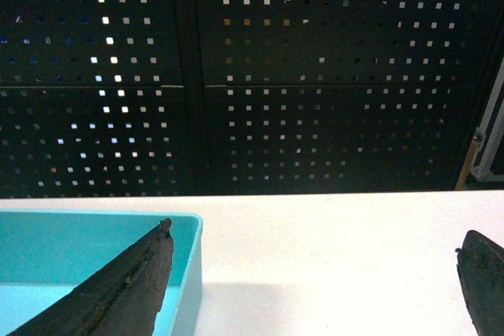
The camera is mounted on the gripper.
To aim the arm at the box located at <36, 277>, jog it 11.2 inches left and 9.3 inches down.
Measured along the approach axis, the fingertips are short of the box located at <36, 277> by 7.2 inches.
